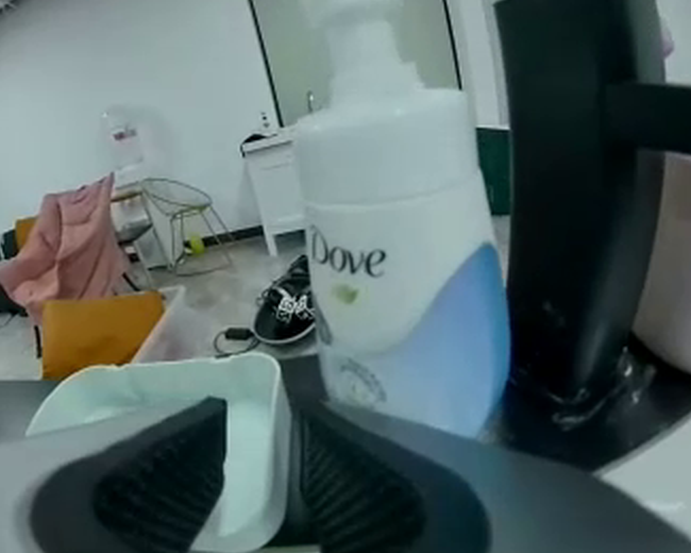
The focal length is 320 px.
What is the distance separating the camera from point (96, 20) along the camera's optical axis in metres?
1.565

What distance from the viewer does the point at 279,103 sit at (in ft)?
7.517

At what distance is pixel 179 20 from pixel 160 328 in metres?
2.348

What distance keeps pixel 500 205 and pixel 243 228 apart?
6.579ft

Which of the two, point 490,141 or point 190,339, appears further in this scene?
point 490,141

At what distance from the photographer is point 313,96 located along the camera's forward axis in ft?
6.985

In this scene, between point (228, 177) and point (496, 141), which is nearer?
point (496, 141)

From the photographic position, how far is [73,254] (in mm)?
1159

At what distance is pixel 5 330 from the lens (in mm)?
1693

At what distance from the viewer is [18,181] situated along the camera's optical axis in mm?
1950

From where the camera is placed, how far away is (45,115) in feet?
5.842

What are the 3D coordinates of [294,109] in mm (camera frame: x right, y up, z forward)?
(-366, 1339, 2337)

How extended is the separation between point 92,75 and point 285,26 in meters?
1.668

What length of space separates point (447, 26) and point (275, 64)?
58.81 inches

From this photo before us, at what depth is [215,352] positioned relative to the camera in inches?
54.32

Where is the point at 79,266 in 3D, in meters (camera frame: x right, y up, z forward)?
(-1.277, 0.019, 1.212)

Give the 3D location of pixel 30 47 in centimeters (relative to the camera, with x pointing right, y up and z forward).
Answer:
(-261.9, 198.5, 147.3)

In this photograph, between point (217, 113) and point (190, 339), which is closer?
point (190, 339)

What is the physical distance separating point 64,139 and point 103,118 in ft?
1.978

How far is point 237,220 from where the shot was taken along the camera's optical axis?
8.424ft

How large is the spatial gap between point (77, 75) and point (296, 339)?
9.069ft
